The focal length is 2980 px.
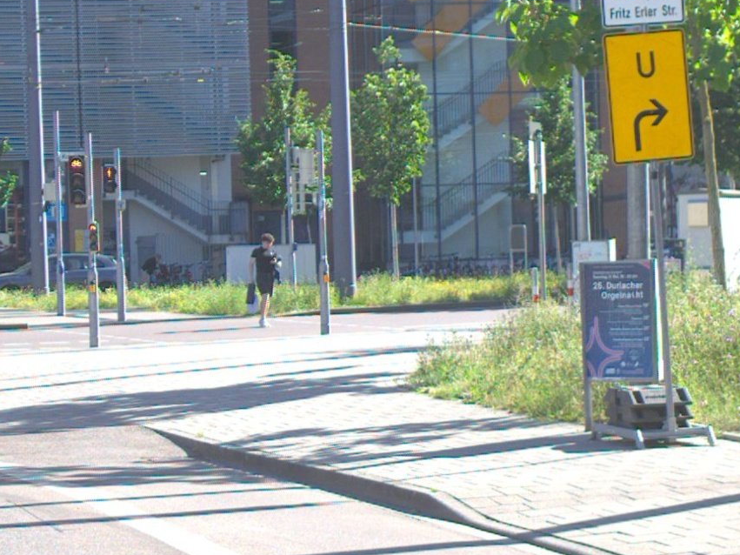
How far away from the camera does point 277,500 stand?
19.0 m

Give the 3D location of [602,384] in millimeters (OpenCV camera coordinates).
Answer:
(1908, 880, 24708)

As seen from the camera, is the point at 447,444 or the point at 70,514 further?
the point at 447,444

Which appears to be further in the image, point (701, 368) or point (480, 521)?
point (701, 368)

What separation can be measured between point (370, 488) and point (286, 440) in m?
4.04

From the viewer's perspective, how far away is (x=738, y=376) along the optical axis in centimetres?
2358

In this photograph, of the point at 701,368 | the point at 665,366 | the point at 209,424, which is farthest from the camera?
the point at 209,424

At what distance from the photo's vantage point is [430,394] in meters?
27.6

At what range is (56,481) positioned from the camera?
68.7ft

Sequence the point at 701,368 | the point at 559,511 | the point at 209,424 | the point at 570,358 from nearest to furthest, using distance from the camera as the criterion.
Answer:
the point at 559,511
the point at 701,368
the point at 209,424
the point at 570,358

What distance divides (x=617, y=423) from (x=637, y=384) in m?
0.63

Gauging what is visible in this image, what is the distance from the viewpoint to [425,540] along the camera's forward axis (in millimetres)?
16252

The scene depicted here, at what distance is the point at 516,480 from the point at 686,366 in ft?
10.4

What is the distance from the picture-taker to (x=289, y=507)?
1864 centimetres

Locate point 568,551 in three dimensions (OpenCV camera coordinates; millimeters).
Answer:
(1033, 1422, 15659)

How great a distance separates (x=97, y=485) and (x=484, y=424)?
423 centimetres

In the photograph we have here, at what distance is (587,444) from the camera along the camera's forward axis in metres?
21.5

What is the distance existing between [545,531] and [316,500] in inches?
108

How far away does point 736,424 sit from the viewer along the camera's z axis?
70.6 feet

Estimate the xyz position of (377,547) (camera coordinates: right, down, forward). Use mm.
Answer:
(43, 1432, 15928)

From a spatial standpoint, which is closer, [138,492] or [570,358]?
[138,492]

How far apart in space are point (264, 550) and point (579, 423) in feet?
25.6

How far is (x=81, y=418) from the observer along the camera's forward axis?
27.2m
